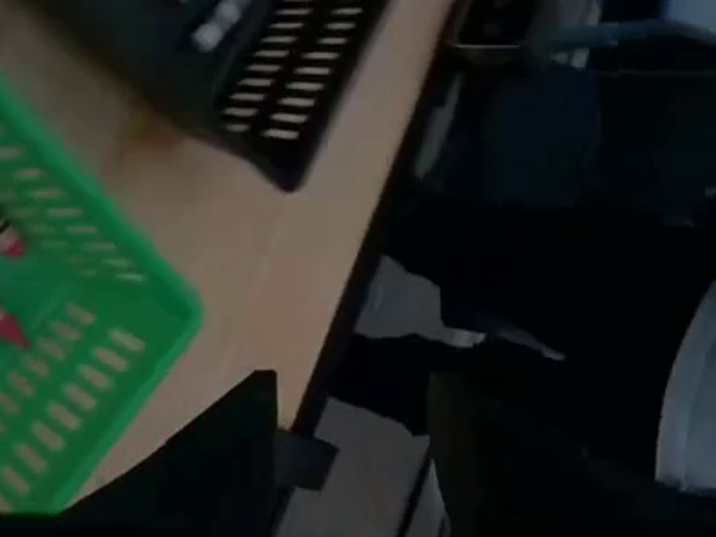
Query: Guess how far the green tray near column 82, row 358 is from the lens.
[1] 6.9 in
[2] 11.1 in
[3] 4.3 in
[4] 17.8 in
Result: [1] 6.9 in
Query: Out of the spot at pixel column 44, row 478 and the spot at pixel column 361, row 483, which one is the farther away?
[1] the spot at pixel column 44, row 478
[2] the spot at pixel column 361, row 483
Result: [2] the spot at pixel column 361, row 483
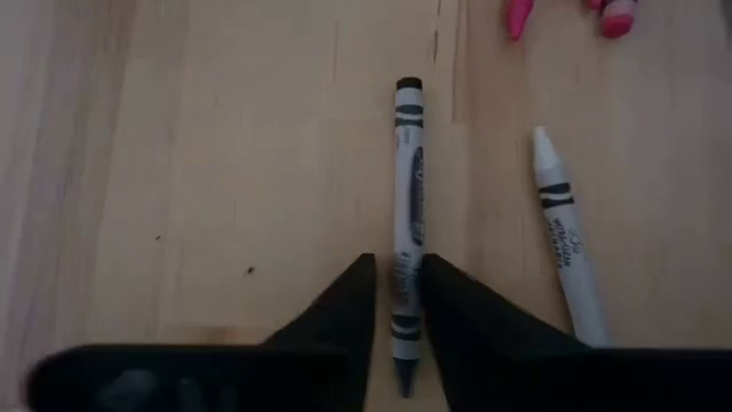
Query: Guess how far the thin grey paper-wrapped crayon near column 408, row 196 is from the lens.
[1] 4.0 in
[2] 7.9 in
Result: [1] 4.0 in
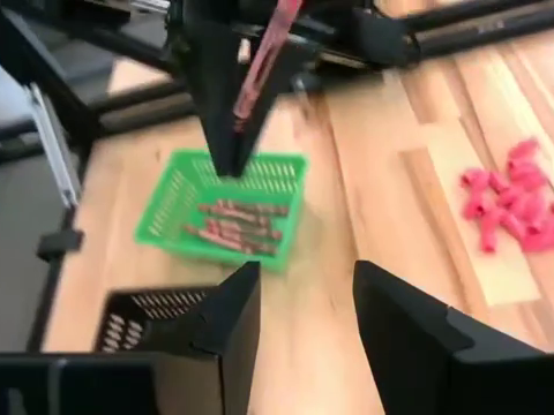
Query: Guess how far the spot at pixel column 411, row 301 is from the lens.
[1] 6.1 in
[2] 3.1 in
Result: [2] 3.1 in
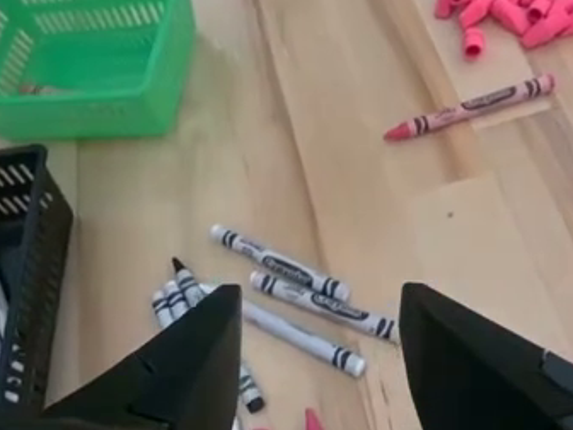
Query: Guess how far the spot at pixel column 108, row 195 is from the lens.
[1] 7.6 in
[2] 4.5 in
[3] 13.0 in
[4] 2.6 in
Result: [3] 13.0 in
